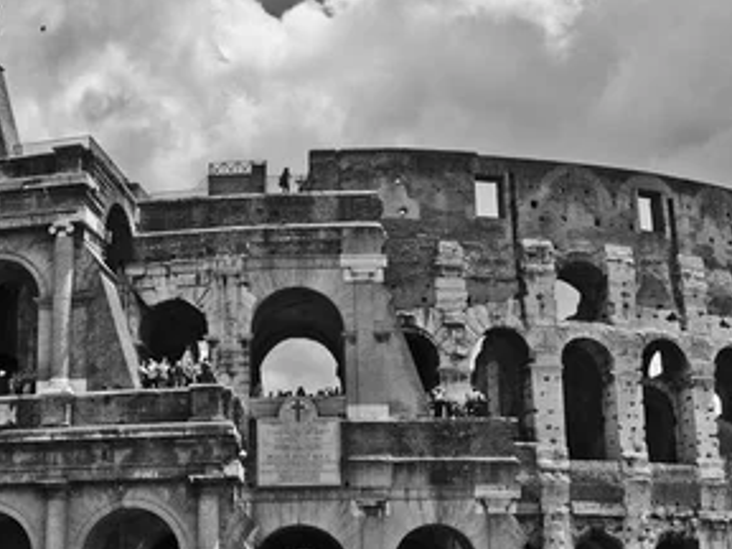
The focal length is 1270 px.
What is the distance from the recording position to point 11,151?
25.3m

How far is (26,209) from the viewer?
24416mm

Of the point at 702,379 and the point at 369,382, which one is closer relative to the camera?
the point at 369,382

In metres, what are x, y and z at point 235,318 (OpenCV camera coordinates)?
(-2.84, 0.97, 27.44)

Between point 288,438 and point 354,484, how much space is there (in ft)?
5.39

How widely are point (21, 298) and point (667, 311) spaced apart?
52.6 feet

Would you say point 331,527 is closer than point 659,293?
Yes

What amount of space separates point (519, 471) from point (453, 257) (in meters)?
5.24

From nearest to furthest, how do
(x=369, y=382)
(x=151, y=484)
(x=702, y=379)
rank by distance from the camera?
1. (x=151, y=484)
2. (x=369, y=382)
3. (x=702, y=379)

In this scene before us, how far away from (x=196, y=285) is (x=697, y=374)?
13036mm

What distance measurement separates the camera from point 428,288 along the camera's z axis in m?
30.4

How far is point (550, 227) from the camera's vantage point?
31952 mm

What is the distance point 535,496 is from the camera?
29.9m

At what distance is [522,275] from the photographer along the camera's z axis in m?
31.3

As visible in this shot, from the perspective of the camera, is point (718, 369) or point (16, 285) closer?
point (16, 285)

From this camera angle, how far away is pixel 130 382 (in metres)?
23.5

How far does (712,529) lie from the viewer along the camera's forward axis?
31490 millimetres

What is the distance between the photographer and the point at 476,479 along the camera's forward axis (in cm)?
2633

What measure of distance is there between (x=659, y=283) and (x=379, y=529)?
441 inches

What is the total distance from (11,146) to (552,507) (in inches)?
578

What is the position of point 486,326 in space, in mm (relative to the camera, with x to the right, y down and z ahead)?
(2848, 1243, 30620)

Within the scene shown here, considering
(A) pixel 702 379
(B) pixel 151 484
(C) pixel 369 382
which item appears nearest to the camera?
(B) pixel 151 484

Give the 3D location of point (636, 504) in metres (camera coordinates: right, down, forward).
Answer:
(6.34, 5.42, 30.63)
